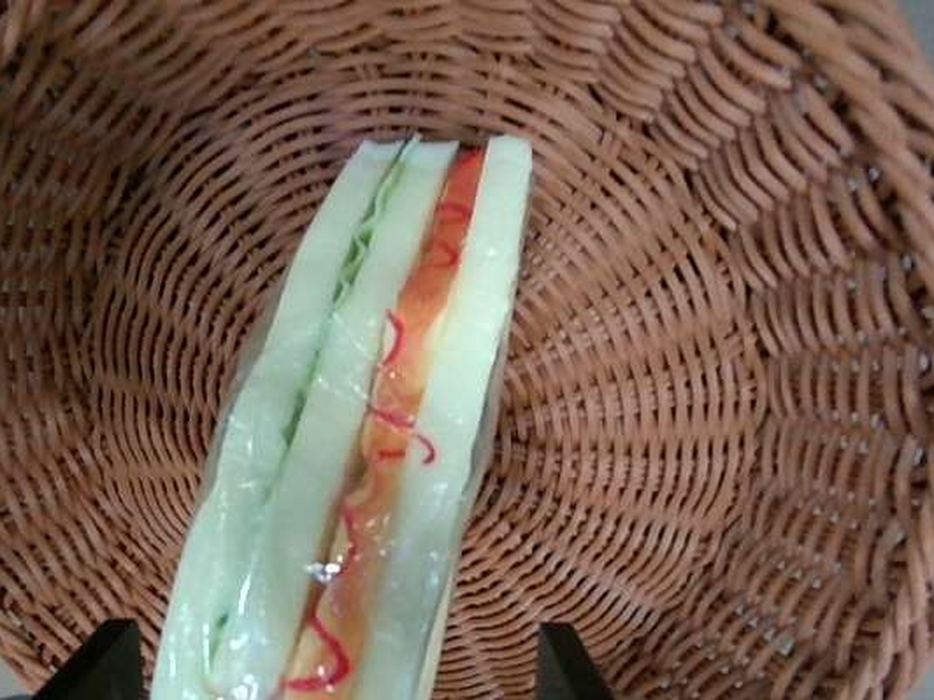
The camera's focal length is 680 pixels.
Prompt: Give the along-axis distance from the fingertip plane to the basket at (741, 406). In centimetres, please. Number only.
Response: 3.8

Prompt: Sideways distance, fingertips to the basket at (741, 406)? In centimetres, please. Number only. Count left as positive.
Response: -11.0

